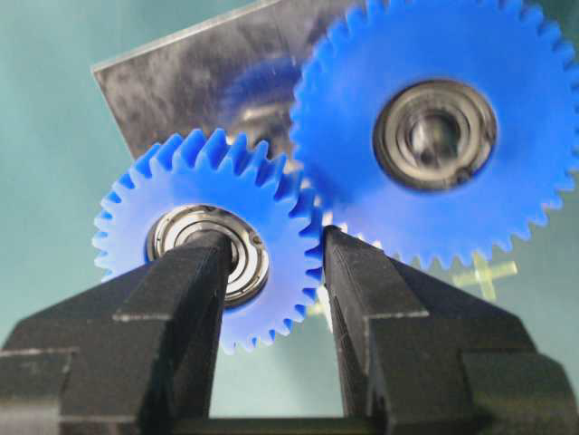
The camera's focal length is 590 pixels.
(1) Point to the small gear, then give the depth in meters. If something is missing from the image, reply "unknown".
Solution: [286, 237], 0.165 m
